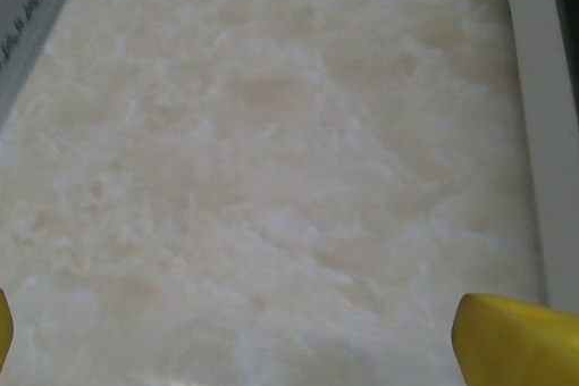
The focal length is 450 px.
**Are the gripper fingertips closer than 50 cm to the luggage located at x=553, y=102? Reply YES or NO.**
YES

